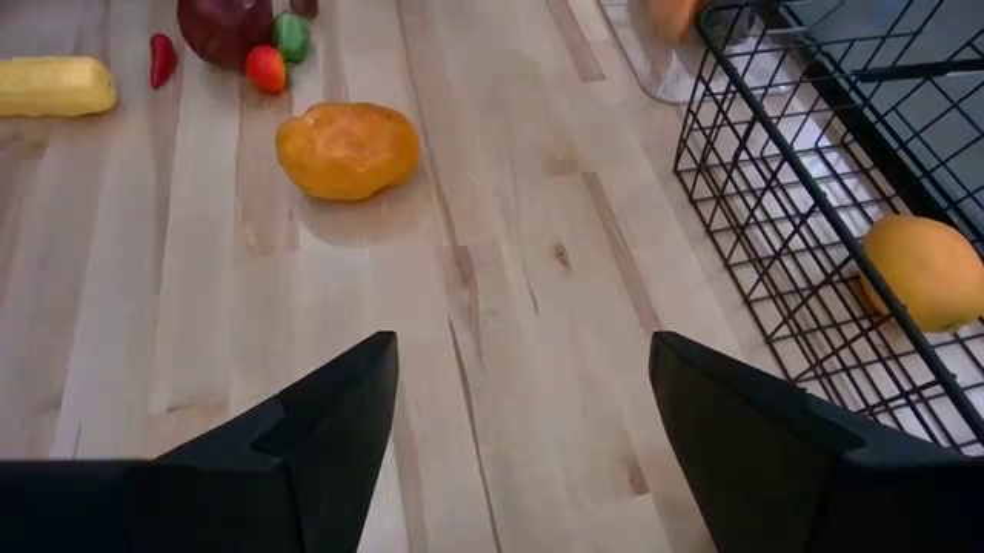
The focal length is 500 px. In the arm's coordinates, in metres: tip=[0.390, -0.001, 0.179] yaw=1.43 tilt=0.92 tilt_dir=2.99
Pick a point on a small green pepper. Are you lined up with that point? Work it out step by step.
Small green pepper: at (292, 28)
Spot straight below the gripper: (500, 491)
Offset right in the picture ≈ -0.171 m
Offset up in the picture ≈ 0.345 m
Picture right, in the arm's axes = (cos(yaw), sin(yaw)) = (cos(1.43), sin(1.43)) = (0.140, 0.990)
Picture up, in the arm's axes = (-sin(yaw), cos(yaw)) = (-0.990, 0.140)
Move = offset right × picture right + offset up × picture up = -0.171 × (0.140, 0.990) + 0.345 × (-0.990, 0.140) = (-0.365, -0.121) m
Goal = tip + move = (0.390, -0.001) + (-0.365, -0.121) = (0.025, -0.122) m
Distance to move = √((-0.365)² + (-0.121)²) = 0.385 m
Lined up (within 0.02 m)? 0.385 ≥ 0.02, so no
